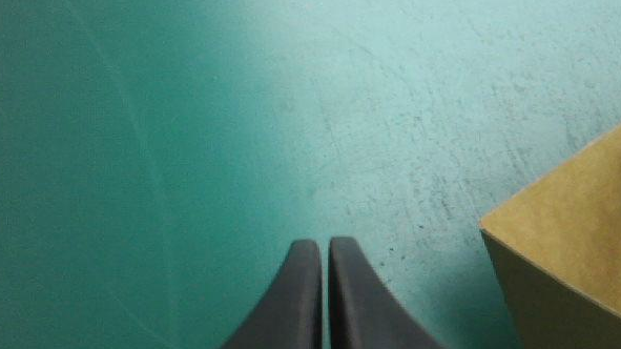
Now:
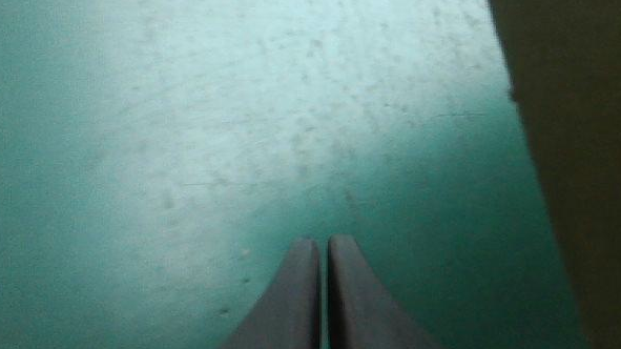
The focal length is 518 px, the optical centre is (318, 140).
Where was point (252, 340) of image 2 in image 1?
on the gripper
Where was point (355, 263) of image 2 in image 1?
on the gripper
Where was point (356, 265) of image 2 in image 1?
on the gripper
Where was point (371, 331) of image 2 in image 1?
on the gripper
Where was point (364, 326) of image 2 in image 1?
on the gripper
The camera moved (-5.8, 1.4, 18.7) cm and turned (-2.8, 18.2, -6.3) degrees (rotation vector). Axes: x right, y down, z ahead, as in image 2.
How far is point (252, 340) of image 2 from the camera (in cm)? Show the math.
In image 1: it moves with the camera, so can't triangulate
Depth by eye ≈ 7.7 cm
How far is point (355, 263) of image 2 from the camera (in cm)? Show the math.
In image 1: it moves with the camera, so can't triangulate
Depth by eye ≈ 10.1 cm
